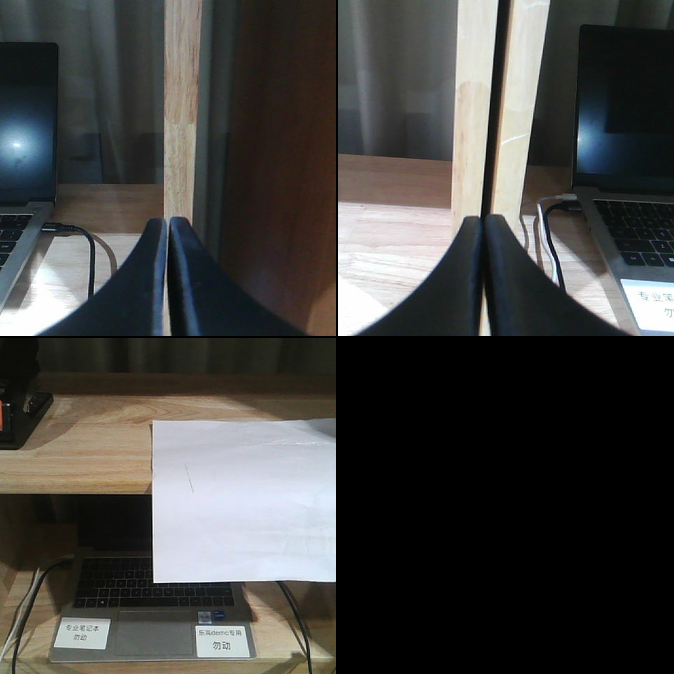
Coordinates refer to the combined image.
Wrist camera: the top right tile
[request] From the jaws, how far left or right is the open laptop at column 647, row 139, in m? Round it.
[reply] Right by 0.21 meters
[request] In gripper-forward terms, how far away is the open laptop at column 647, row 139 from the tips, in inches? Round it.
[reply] 12 inches
